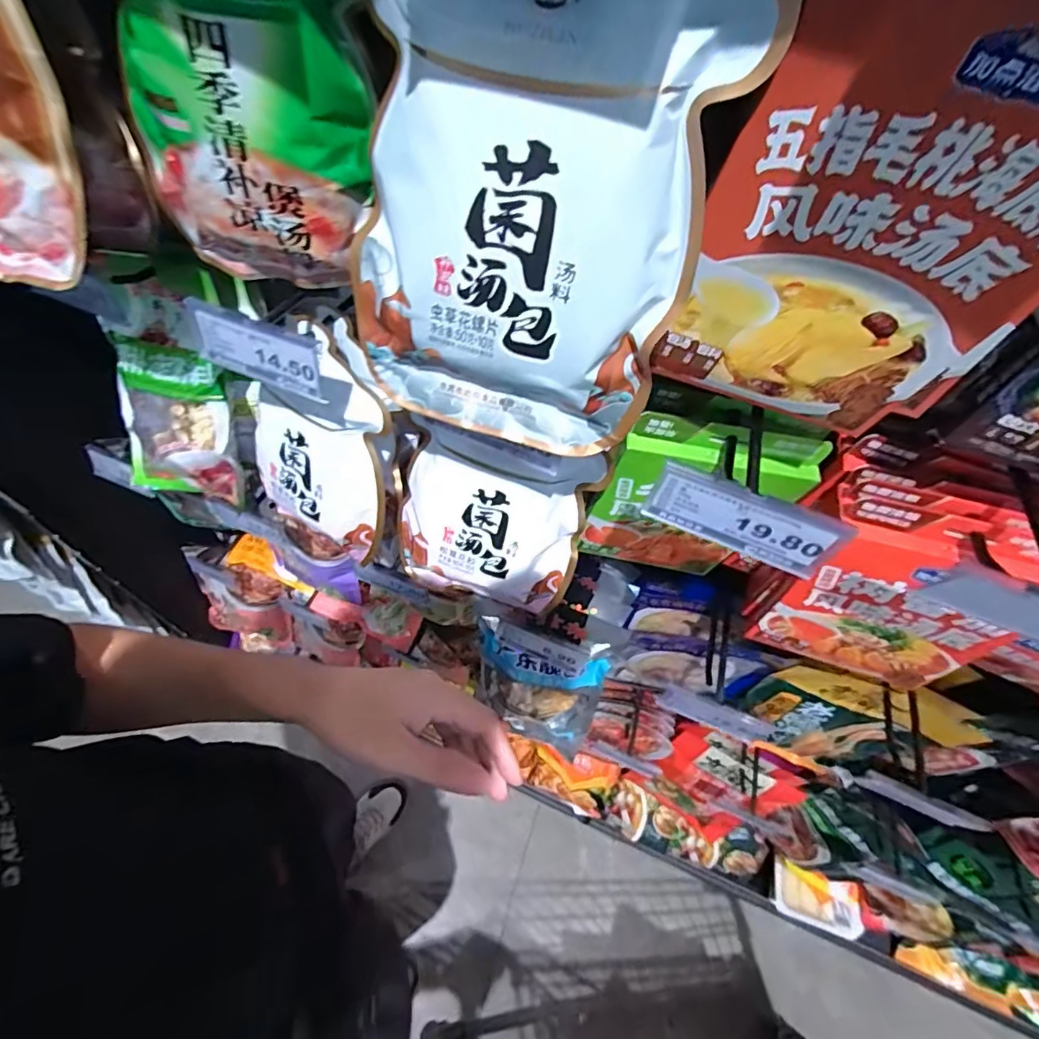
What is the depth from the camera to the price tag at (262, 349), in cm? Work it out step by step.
Edges: (185, 299), (323, 399)
True span parallel to the image plane: about 11.6 cm
Span in the image = sqrt((323 - 185)^2 + (399 - 299)^2) = 170 px
Focal length: about 520 px
Distance from the camera = focal length * true span / span in the image = 520 * 11.6 / 170 = 35.5 cm
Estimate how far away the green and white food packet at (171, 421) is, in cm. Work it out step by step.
Edges: (116, 336), (243, 506)
True span parallel to the image plane: about 20.6 cm
Span in the image = sqrt((243 - 116)^2 + (506 - 336)^2) = 212 px
Distance from the camera = focal length * true span / span in the image = 520 * 20.6 / 212 = 50.5 cm
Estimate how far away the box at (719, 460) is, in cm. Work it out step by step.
Edges: (619, 452), (817, 487)
True span parallel to the image plane: about 17.4 cm
Span in the image = sqrt((817 - 619)^2 + (487 - 452)^2) = 201 px
Distance from the camera = focal length * true span / span in the image = 520 * 17.4 / 201 = 45.0 cm
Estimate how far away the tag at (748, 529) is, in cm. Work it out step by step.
Edges: (653, 487), (835, 553)
True span parallel to the image plane: about 11.1 cm
Span in the image = sqrt((835 - 653)^2 + (553 - 487)^2) = 194 px
Distance from the camera = focal length * true span / span in the image = 520 * 11.1 / 194 = 29.8 cm
